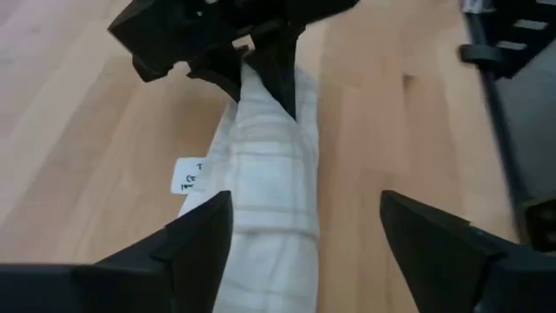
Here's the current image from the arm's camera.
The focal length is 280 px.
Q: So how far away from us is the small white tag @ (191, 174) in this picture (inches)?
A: 9.8 in
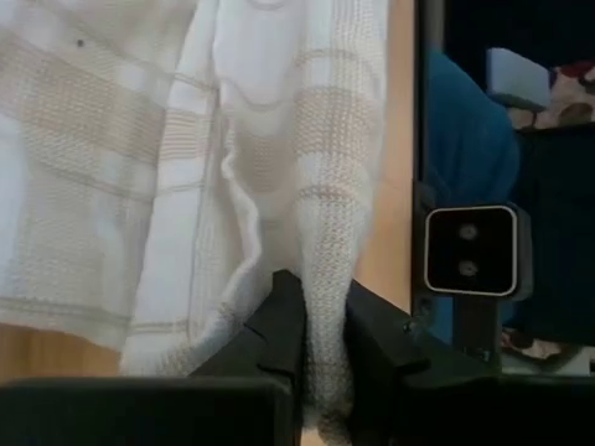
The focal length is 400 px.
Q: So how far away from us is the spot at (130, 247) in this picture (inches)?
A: 4.2 in
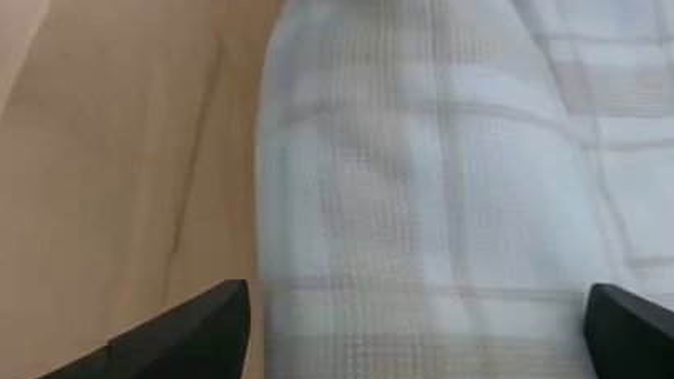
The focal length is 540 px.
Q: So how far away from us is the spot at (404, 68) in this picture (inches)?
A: 5.2 in
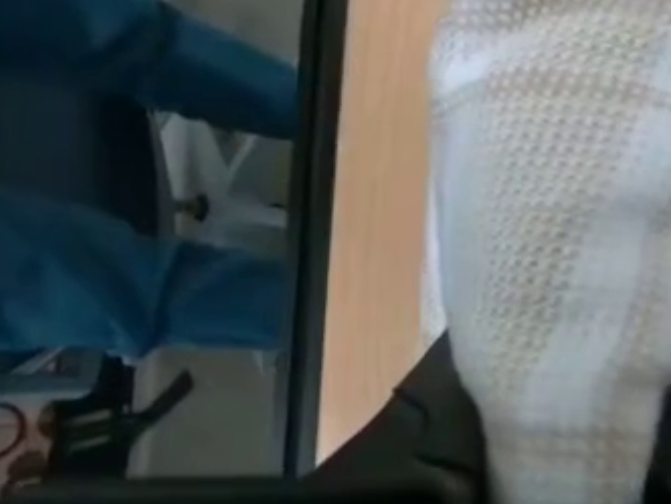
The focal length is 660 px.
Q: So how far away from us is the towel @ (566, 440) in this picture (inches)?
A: 2.6 in
